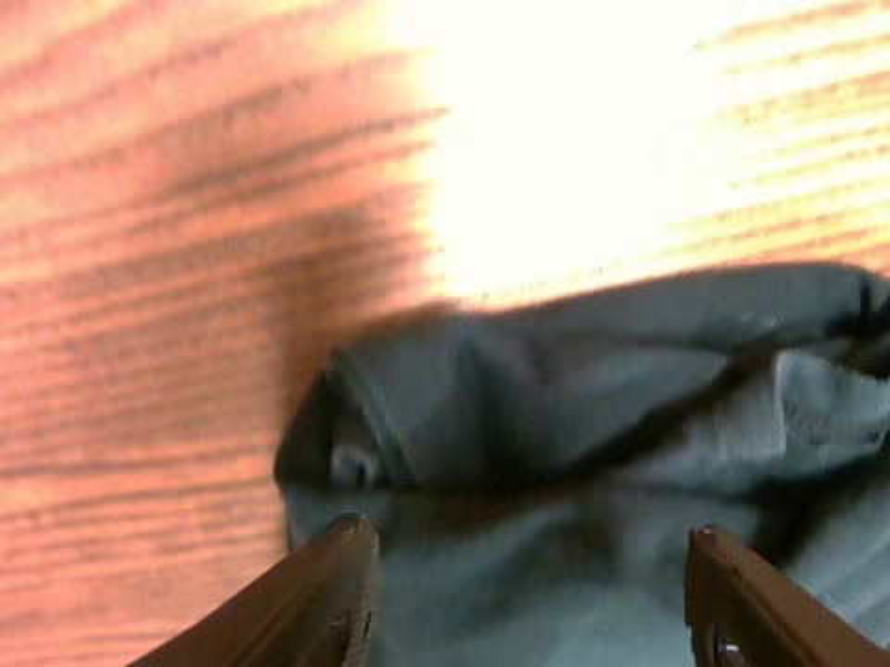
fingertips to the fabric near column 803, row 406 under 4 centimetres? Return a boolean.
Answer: False
